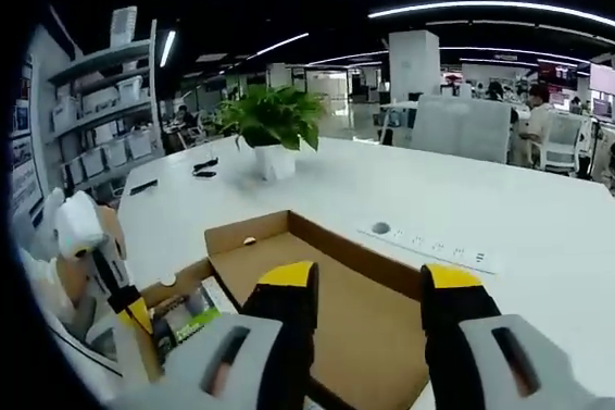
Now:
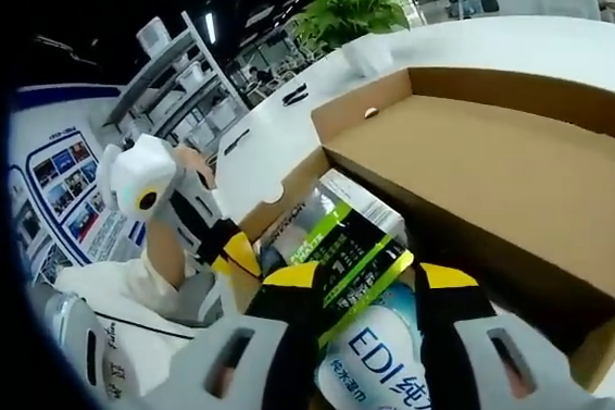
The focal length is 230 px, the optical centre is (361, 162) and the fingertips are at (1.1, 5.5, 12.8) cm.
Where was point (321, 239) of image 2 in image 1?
[198, 327]
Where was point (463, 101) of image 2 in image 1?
[320, 251]
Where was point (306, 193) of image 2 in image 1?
[191, 288]
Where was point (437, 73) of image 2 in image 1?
[307, 225]
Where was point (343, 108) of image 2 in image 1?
[229, 234]
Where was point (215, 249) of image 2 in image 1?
[122, 304]
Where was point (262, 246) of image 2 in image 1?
[155, 314]
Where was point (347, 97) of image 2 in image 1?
[232, 224]
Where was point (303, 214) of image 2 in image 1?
[189, 303]
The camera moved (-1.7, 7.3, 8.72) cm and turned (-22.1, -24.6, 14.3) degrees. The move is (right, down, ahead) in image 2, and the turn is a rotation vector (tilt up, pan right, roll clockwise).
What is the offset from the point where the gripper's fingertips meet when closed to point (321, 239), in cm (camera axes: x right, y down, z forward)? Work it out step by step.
In image 1: (198, 327)
Lens distortion: too large to triangulate
Depth: about 18.8 cm
Right of the camera: about -3.4 cm
Down from the camera: about 6.7 cm
From the fingertips = (right, down, depth) - fingertips = (-3.4, 6.7, 18.8) - (1.1, 5.5, 12.8) = (-4.5, 1.2, 6.0) cm
Between the fingers? no
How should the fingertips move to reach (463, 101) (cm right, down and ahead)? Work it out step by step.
In image 1: (320, 251)
Lens distortion: too large to triangulate
Depth: about 25.6 cm
Right of the camera: about 12.5 cm
Down from the camera: about -7.5 cm
From the fingertips = (right, down, depth) - fingertips = (12.5, -7.5, 25.6) - (1.1, 5.5, 12.8) = (11.4, -13.0, 12.8) cm
Between the fingers? no
